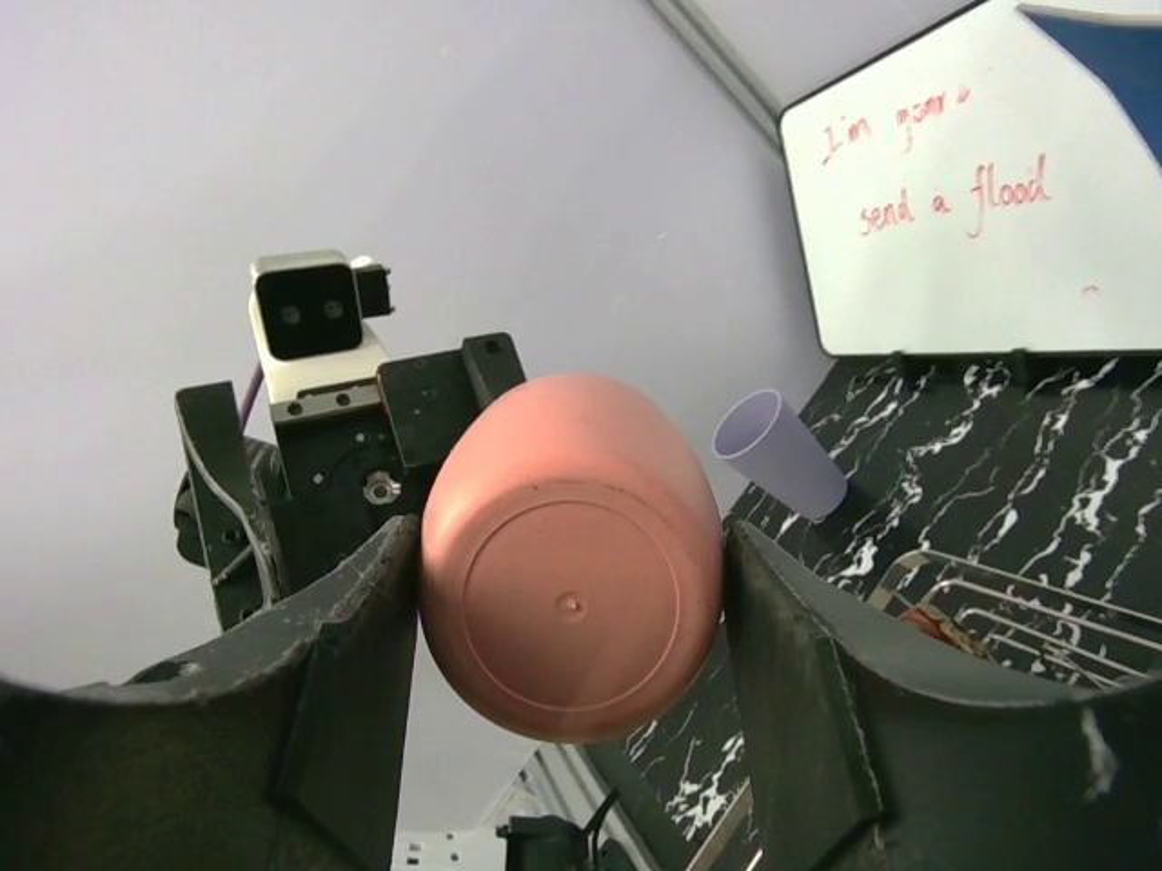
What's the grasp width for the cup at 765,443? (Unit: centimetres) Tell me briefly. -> 7.3 cm, roughly.
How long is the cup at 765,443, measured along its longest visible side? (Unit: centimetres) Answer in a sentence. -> That's around 14.4 cm.
